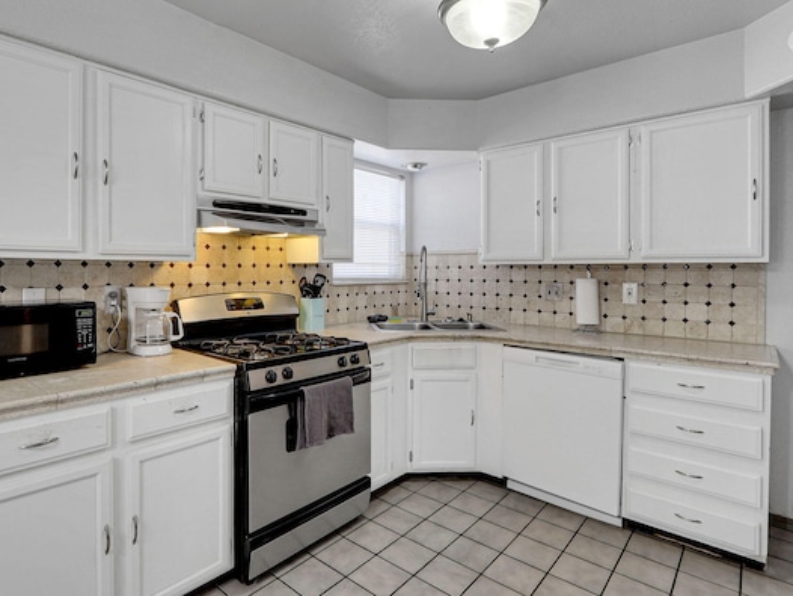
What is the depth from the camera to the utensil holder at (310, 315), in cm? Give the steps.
Edge pixels: (312, 298), (312, 333)
True size across the line of sight ~ 23.3 cm
Apparent size = 333 - 298 = 35 px
Focal length ~ 470 px
Distance = focal length * true size / apparent size = 470 * 23.3 / 35 = 312.9 cm
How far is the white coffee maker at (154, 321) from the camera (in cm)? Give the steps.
Edge pixels: (154, 286), (154, 355)
True size across the line of sight ~ 32.3 cm
Apparent size = 355 - 286 = 69 px
Distance = focal length * true size / apparent size = 470 * 32.3 / 69 = 220.0 cm
